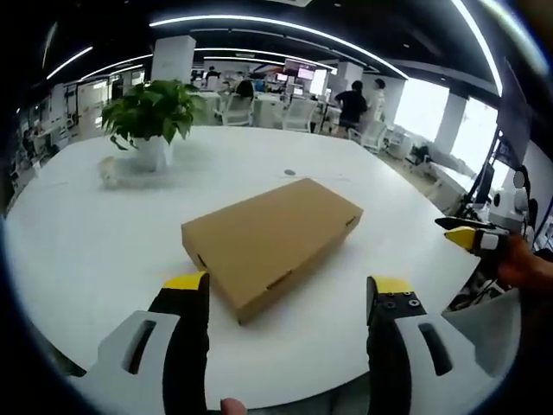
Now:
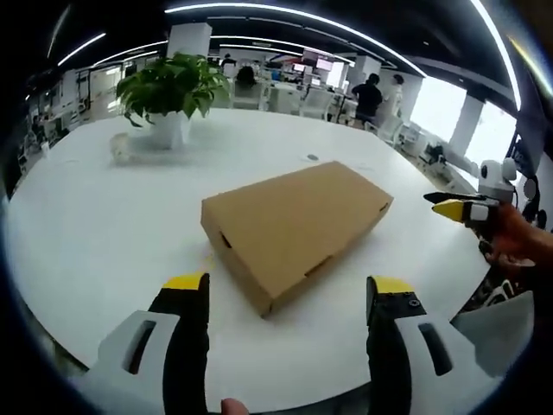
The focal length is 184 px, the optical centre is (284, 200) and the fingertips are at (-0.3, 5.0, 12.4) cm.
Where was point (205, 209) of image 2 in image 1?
[184, 233]
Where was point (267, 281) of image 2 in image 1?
[235, 293]
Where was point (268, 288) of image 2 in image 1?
[235, 299]
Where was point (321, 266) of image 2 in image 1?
[282, 281]
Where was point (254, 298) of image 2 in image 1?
[231, 306]
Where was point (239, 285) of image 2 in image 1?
[218, 295]
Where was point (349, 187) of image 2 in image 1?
[317, 203]
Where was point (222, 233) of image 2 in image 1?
[199, 255]
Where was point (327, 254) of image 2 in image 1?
[288, 269]
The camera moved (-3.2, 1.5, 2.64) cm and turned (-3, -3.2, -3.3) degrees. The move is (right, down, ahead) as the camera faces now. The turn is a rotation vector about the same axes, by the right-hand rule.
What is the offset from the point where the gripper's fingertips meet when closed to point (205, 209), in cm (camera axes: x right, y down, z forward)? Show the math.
Same point in image 1: (184, 233)
Lens distortion: too large to triangulate
Depth: about 21.9 cm
Right of the camera: about -10.1 cm
Down from the camera: about 1.1 cm
From the fingertips = (right, down, depth) - fingertips = (-10.1, 1.1, 21.9) - (-0.3, 5.0, 12.4) = (-9.8, -3.9, 9.5) cm
Would closing now pinch that exact spot? no
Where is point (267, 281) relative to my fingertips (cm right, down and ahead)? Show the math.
Same point in image 1: (235, 293)
Lens distortion: too large to triangulate
Depth: about 15.5 cm
Right of the camera: about -1.5 cm
Down from the camera: about 7.3 cm
From the fingertips = (right, down, depth) - fingertips = (-1.5, 7.3, 15.5) - (-0.3, 5.0, 12.4) = (-1.2, 2.3, 3.1) cm
Would closing now pinch that exact spot? no
